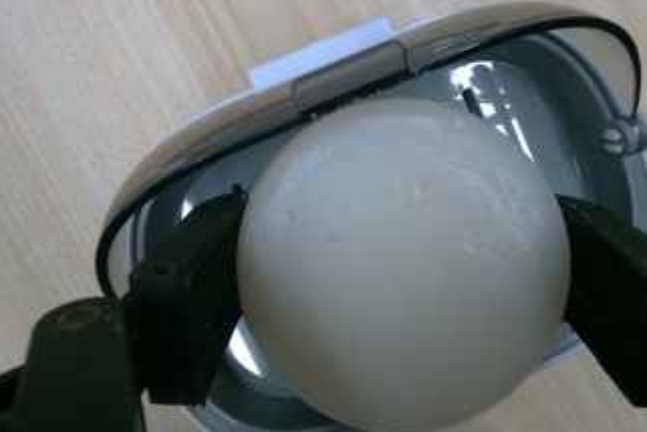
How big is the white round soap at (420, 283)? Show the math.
Real size ≈ 6.1 cm
Edge pixels: (284, 147), (519, 382)
Apparent size = √((519 - 284)² + (382 - 147)²) = 332 px
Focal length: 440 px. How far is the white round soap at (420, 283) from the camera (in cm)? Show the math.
Depth = focal length · real size / apparent size = 440 · 6.1 / 332 = 8.1 cm
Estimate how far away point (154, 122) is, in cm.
14.2
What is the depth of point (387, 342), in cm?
7.7
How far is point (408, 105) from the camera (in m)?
0.079
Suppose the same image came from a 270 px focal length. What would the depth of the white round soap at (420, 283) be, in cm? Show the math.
Depth = focal length · real size / apparent size = 270 · 6.1 / 332 = 5.0 cm
